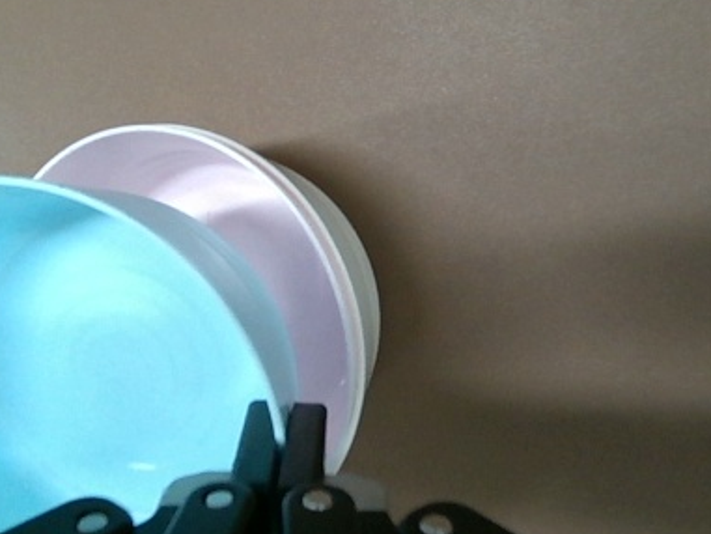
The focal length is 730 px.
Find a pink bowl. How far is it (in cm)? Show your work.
Pixel: (241, 219)
Opposite edges: (122, 127), (370, 373)
Apparent size = √((370 - 122)² + (373 - 127)²) = 349 px
Actual size ≈ 10.9 cm
Distance from the camera = focal length × actual size / apparent size = 730 × 10.9 / 349 = 22.8 cm
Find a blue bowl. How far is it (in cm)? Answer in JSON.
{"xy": [15, 366], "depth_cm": 19.2}
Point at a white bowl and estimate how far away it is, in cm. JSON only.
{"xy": [361, 277], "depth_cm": 21.4}
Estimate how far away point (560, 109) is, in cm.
20.3
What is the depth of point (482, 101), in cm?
21.1
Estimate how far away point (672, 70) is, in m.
0.191
